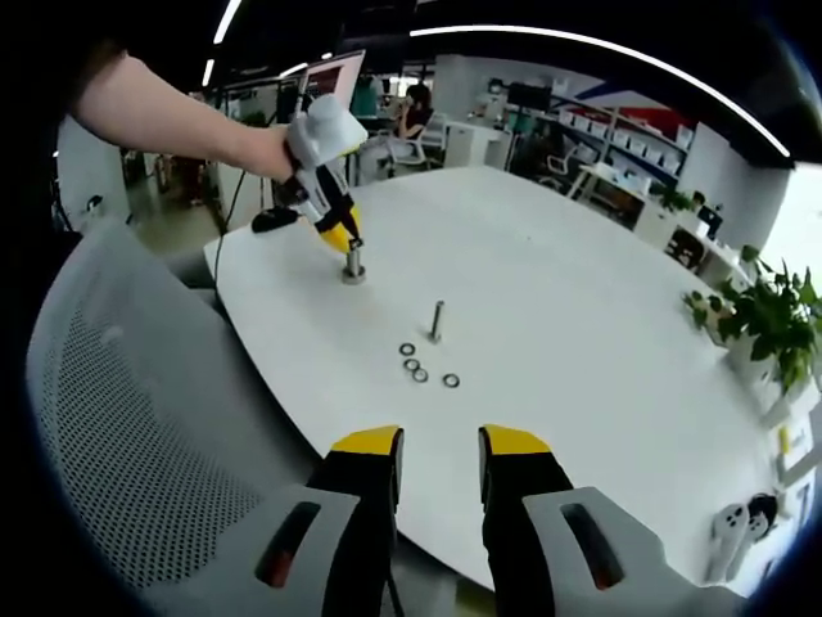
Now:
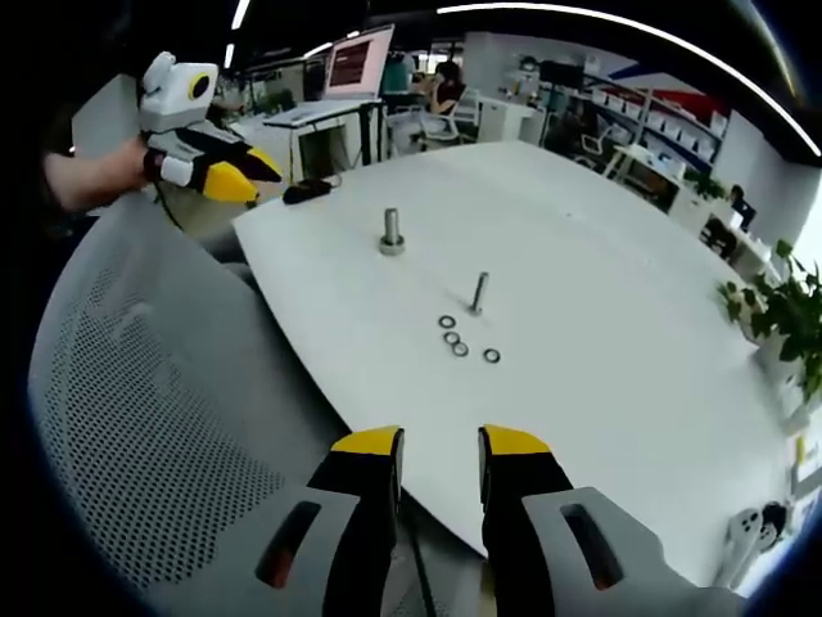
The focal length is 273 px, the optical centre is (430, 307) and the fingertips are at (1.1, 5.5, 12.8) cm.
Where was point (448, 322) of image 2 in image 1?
[409, 349]
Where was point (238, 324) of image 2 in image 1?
[207, 349]
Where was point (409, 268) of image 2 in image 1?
[369, 297]
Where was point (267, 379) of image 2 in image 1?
[236, 403]
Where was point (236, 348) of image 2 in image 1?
[206, 372]
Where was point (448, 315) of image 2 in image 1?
[409, 343]
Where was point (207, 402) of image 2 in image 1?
[180, 423]
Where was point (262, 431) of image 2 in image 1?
[233, 452]
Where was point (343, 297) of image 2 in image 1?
[307, 326]
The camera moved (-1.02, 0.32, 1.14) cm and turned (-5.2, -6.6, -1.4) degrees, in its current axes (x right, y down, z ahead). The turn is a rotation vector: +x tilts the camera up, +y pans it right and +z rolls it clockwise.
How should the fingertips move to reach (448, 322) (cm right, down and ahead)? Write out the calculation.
In image 1: (409, 349)
Lens distortion: small
Corrected for the turn = (409, 349) rotated by (5.2, 6.6, 1.4) degrees = (440, 324)
Disparity in x = 440 - 448 = -8 px, too small to triangulate
Depth by eye ~ 30.8 cm
Right of the camera = (x - centre x) * depth / focal length = (448 - 430) * 30.8 / 273 = 2.0 cm
Down from the camera = (y - centre y) * depth / focal length = (322 - 307) * 30.8 / 273 = 1.7 cm
Offset = (right, down, depth) - fingertips = (2.0, 1.7, 30.8) - (1.1, 5.5, 12.8) = (0.9, -3.8, 18.0) cm
Between the fingers? no
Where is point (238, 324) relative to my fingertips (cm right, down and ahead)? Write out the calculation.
In image 1: (207, 349)
Lens distortion: too large to triangulate
Depth by eye ~ 25.4 cm
Right of the camera ~ -22.0 cm
Down from the camera ~ 2.0 cm
Offset = (right, down, depth) - fingertips = (-22.0, 2.0, 25.4) - (1.1, 5.5, 12.8) = (-23.1, -3.5, 12.6) cm
Between the fingers? no
